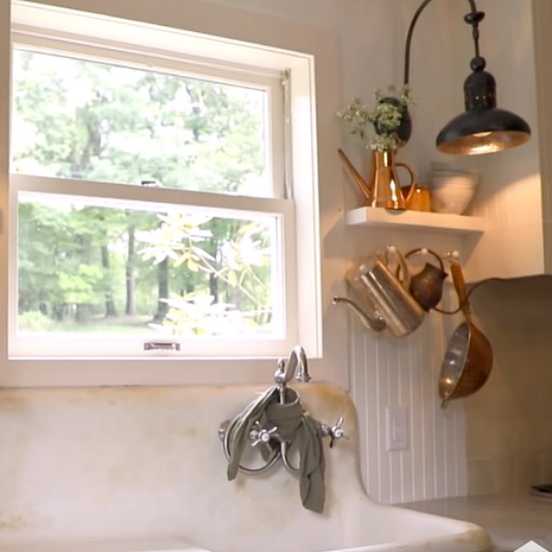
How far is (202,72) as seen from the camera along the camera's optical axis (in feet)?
7.84

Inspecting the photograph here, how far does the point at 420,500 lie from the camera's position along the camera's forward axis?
7.86 feet

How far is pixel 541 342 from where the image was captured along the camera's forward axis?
277cm

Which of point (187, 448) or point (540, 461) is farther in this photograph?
point (540, 461)

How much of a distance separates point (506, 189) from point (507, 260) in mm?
197

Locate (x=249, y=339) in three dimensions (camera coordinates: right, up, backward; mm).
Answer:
(-69, -167, -2352)

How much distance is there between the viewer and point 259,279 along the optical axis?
241cm

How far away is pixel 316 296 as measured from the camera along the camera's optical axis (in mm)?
2320

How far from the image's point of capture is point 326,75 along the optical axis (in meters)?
2.40

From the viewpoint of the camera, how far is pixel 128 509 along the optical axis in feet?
6.44

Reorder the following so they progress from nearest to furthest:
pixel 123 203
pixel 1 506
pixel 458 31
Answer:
1. pixel 1 506
2. pixel 123 203
3. pixel 458 31

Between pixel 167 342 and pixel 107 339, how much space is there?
15 cm

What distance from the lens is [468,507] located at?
7.57 feet

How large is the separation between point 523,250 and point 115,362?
1122mm

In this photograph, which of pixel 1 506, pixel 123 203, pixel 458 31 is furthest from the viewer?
pixel 458 31

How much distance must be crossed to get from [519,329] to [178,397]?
1171mm

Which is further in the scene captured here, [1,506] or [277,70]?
[277,70]

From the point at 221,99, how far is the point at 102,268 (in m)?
0.59

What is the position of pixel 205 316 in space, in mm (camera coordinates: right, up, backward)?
(-184, -105, -2320)

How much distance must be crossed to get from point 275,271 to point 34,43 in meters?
0.85

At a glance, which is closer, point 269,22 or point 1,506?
point 1,506

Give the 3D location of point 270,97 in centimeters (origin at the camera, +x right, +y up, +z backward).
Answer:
(-1, 50, -248)

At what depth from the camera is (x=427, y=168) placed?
256cm
